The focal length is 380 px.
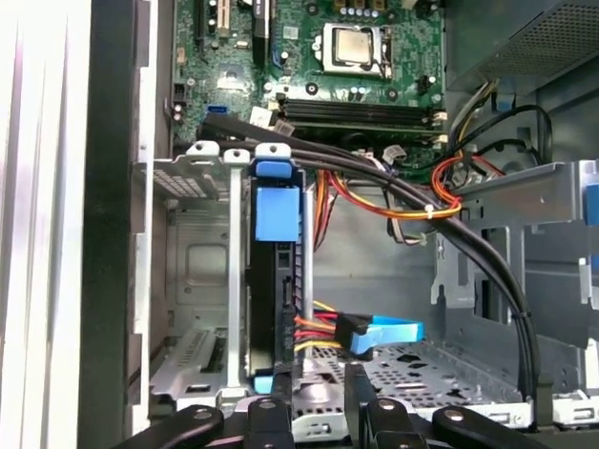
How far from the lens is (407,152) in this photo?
0.347 m

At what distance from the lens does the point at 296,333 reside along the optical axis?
186 millimetres

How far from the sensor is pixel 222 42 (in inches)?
12.95

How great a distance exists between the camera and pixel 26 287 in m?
0.311

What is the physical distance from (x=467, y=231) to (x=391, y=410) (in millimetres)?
176

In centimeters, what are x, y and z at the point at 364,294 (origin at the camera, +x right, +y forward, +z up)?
(6.0, 34.8, -6.4)

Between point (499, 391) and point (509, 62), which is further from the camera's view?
point (509, 62)

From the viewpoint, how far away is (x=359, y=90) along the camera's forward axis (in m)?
0.338

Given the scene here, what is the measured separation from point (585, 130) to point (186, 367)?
0.367 m

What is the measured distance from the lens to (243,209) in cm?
19.0

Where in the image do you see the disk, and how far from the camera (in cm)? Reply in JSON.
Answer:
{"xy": [278, 283], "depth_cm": 18.9}

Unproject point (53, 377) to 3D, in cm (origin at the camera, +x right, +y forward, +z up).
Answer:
(-20.6, 31.0, -12.9)

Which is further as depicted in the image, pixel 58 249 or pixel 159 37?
pixel 58 249

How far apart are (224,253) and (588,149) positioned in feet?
1.061

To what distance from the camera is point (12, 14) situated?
32.6 cm

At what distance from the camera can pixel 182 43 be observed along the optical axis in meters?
0.322

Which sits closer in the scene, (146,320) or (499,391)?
(146,320)

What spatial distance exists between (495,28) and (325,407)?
11.83 inches
